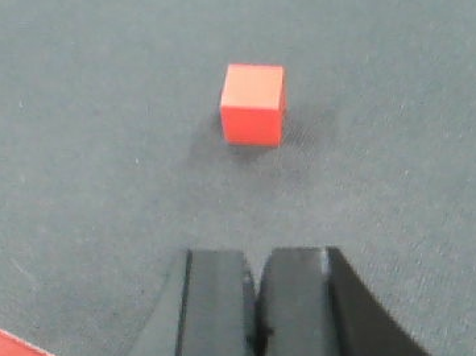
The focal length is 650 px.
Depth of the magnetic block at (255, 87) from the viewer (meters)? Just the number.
0.388
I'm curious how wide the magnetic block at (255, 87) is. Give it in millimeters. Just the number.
38
